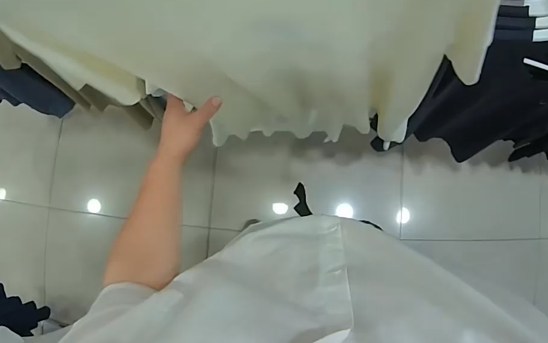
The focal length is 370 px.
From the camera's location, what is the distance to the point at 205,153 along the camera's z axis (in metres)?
1.41

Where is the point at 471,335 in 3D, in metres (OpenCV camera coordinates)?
(0.142, 0.117, 0.218)

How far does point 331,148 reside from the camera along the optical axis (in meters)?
1.45

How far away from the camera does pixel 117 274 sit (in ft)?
1.43

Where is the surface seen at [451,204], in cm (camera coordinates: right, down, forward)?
(77.2, 14.5, 147.2)

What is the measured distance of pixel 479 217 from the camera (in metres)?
1.46

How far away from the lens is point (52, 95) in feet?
3.24

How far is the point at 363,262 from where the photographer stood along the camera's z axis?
381mm

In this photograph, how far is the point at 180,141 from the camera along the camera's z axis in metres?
0.51

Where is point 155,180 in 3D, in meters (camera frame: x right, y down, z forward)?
(-0.165, 0.013, 0.500)

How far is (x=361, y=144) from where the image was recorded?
1357 millimetres

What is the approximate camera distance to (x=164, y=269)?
18.00 inches

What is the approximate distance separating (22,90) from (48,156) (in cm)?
63.4
